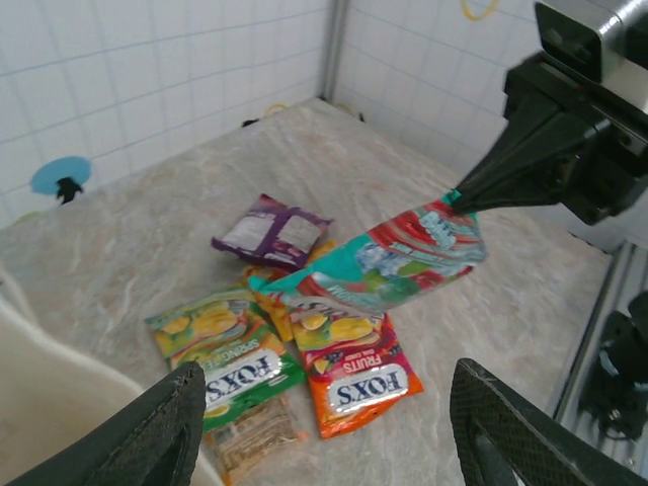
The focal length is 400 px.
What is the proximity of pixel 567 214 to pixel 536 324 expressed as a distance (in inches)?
12.75

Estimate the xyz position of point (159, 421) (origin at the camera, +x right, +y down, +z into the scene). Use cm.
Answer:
(-3.0, 3.2, 7.1)

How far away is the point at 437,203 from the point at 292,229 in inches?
14.07

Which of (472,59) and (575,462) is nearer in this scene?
(575,462)

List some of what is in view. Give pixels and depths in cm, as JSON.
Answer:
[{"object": "marble tabletop", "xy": [142, 233], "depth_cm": 58.9}]

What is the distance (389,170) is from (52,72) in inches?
22.40

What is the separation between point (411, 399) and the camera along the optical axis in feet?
1.54

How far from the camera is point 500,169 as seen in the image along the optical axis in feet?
0.76

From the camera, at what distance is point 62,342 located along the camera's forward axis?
1.500 ft

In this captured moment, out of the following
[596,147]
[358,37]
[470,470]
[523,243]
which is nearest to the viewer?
[470,470]

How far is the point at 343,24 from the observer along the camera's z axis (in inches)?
34.91

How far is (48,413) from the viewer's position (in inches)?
15.18

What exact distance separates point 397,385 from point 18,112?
59.6 centimetres

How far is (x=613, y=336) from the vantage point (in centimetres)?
57.2

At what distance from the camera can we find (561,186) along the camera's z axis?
24.5cm

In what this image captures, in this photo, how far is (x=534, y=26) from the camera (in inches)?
26.48

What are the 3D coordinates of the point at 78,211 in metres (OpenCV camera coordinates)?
(-0.375, -0.052, 0.603)

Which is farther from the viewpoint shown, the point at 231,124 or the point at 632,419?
the point at 231,124
